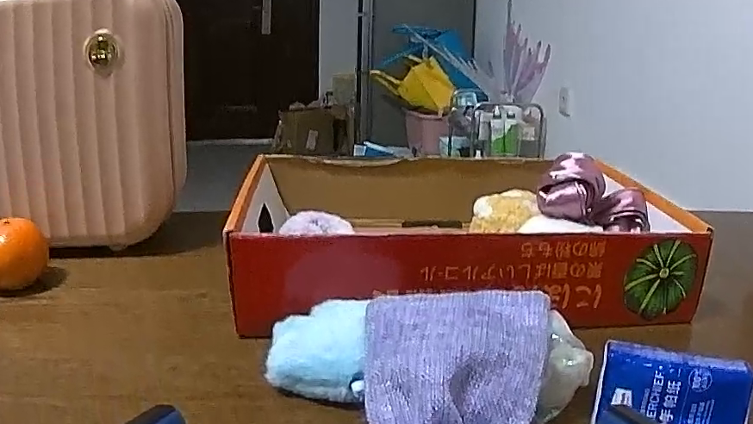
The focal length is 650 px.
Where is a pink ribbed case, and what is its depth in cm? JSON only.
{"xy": [1, 97], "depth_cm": 45.7}
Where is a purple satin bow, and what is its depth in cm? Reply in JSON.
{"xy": [575, 183], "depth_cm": 48.1}
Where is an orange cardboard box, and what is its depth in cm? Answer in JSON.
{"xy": [407, 210], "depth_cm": 61.5}
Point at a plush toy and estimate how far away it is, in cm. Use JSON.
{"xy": [508, 210], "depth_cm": 49.4}
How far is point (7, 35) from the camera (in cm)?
44.0
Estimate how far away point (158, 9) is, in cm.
47.8
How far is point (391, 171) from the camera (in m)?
0.601
